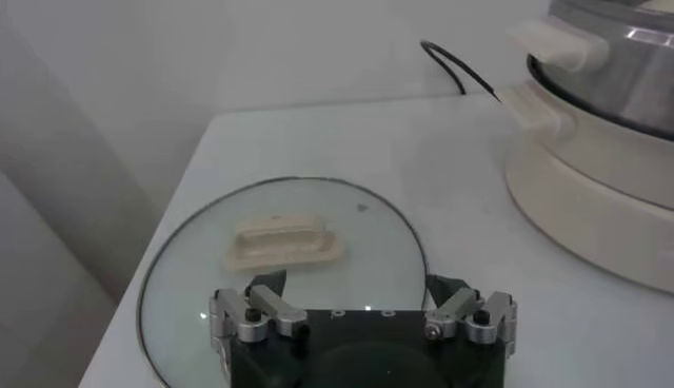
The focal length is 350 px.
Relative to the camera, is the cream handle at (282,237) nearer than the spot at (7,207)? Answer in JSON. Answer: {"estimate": true}
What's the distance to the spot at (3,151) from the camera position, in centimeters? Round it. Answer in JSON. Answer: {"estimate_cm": 59}
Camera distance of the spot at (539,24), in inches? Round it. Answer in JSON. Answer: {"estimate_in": 12}
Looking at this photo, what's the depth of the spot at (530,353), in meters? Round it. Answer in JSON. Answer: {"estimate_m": 0.28}
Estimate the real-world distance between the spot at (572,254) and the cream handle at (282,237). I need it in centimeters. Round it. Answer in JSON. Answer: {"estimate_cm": 29}
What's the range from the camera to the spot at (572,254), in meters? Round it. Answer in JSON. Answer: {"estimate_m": 0.35}
